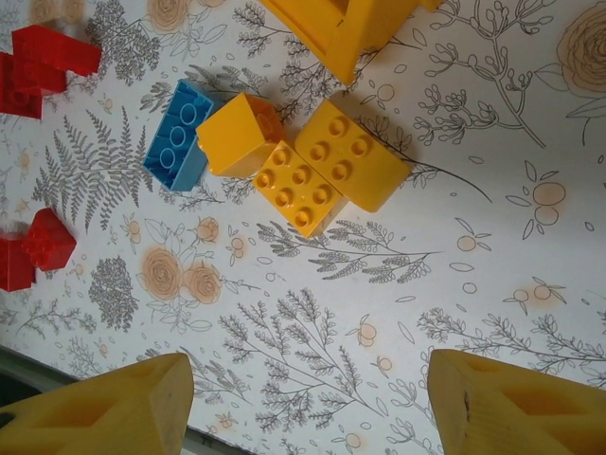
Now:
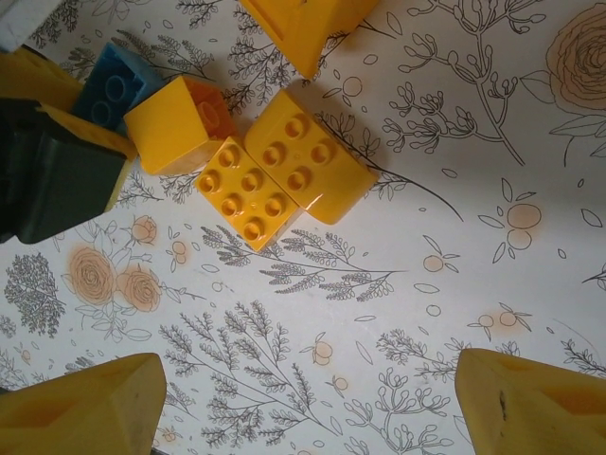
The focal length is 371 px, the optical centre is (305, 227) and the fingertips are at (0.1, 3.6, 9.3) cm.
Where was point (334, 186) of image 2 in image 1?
[373, 175]
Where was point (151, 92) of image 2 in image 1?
[217, 109]
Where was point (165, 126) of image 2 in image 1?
[229, 133]
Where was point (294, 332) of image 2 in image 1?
[341, 315]
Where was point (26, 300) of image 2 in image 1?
[106, 299]
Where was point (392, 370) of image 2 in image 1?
[433, 348]
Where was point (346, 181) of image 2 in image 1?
[383, 170]
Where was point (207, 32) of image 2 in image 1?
[262, 59]
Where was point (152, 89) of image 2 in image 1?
[218, 107]
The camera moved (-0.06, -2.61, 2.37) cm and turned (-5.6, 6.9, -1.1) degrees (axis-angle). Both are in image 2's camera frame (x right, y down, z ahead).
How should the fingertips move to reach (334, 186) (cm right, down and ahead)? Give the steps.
In image 1: (373, 175)
Lens distortion: small
Without the rotation = (373, 175) rotated by (5.6, -6.9, 1.1) degrees = (330, 139)
Parallax in y = 139 - 186 = -47 px
Pixels from centre = 139 - 227 = -88 px
Depth = (focal length * move down - pixels from centre * move ahead) / parallax = (371 * (-2.61) - (-88) * 2.37) / (-47) = (-968.31 - (-208.56)) / (-47) = -759.75 / (-47) = 16.2 cm
Right of the camera = (x - centre x) * depth / focal length = (334 - 305) * 16.2 / 371 = 1.3 cm
Down from the camera = (y - centre y) * depth / focal length = (186 - 227) * 16.2 / 371 = -1.8 cm
From the fingertips = (right, down, depth) - fingertips = (1.3, -1.8, 16.2) - (0.1, 3.6, 9.3) = (1.2, -5.4, 6.9) cm
Would the fingertips close on that exact spot? no
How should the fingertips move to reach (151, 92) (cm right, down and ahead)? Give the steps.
In image 1: (217, 109)
Lens distortion: small
Without the rotation = (217, 109) rotated by (5.6, -6.9, 1.1) degrees = (167, 60)
Parallax in y = 60 - 92 = -32 px
Pixels from centre = 60 - 227 = -167 px
Depth = (focal length * move down - pixels from centre * move ahead) / parallax = (371 * (-2.61) - (-167) * 2.37) / (-32) = (-968.31 - (-395.79)) / (-32) = -572.52 / (-32) = 17.9 cm
Right of the camera = (x - centre x) * depth / focal length = (151 - 305) * 17.9 / 371 = -7.4 cm
Down from the camera = (y - centre y) * depth / focal length = (92 - 227) * 17.9 / 371 = -6.5 cm
From the fingertips = (right, down, depth) - fingertips = (-7.4, -6.5, 17.9) - (0.1, 3.6, 9.3) = (-7.5, -10.1, 8.6) cm
Would the fingertips close on that exact spot? no
